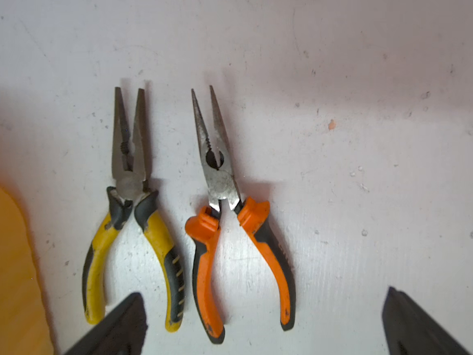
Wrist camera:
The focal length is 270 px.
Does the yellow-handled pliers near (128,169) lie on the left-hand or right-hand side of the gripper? left
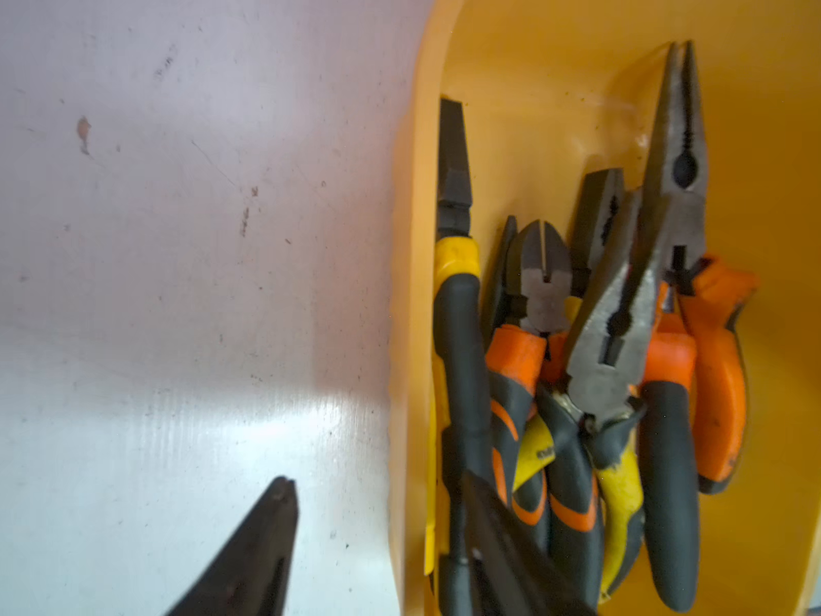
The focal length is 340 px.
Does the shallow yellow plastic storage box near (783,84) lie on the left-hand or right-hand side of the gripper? right
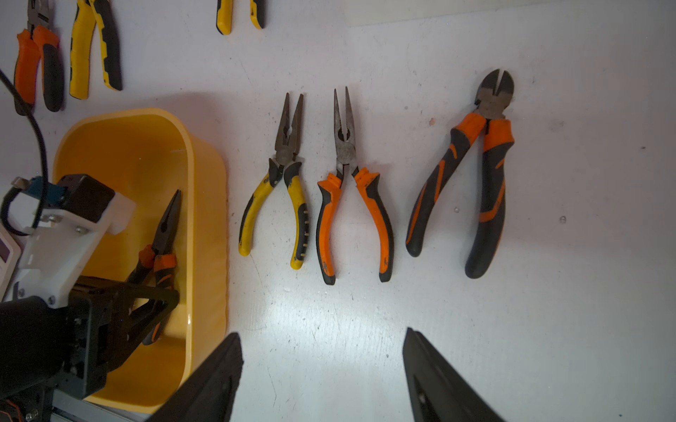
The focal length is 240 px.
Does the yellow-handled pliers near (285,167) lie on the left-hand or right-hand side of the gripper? left
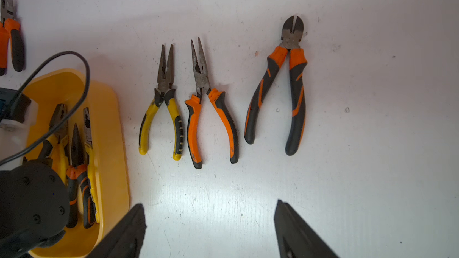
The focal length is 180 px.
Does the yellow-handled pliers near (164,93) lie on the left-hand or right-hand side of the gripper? left
